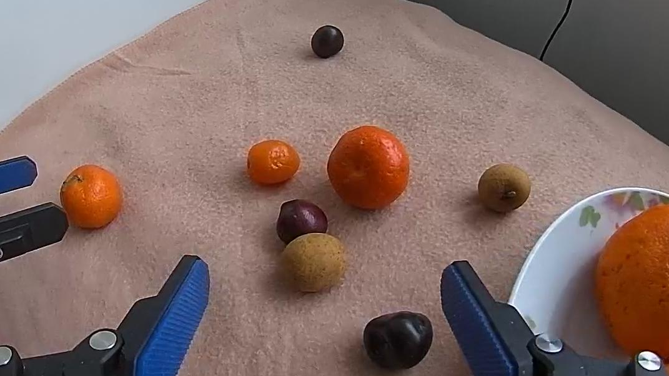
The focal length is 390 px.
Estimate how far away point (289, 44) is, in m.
0.301
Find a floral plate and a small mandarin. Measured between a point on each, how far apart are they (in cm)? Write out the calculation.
Floral plate: at (556, 268), depth ~ 14.0 cm
Small mandarin: at (273, 163), depth ~ 20.2 cm
Gap across the image ~ 13.5 cm
Depth gap = 20.2 - 14.0 = 6.2 cm
Total distance = sqrt(gap across the image**2 + depth gap**2) = sqrt(13.5**2 + 6.2**2) = 14.9 cm
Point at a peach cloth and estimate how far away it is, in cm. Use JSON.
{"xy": [193, 82], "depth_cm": 27.8}
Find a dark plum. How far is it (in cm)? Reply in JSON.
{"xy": [396, 340], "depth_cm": 13.1}
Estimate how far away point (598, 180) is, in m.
0.192
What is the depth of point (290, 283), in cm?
16.9
